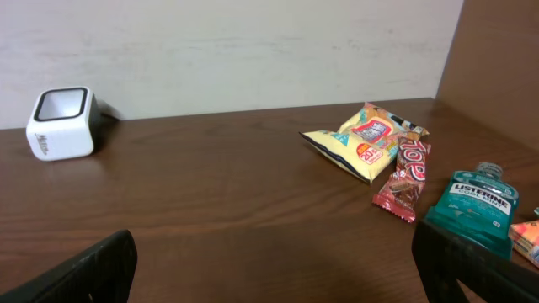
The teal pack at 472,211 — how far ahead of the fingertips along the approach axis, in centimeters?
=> The teal pack at 472,211 is 17.0 centimeters ahead.
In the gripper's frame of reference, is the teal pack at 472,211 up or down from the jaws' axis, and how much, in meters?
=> Go 0.111 meters down.
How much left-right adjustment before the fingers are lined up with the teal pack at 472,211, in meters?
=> Looks like 0.222 meters to the right.
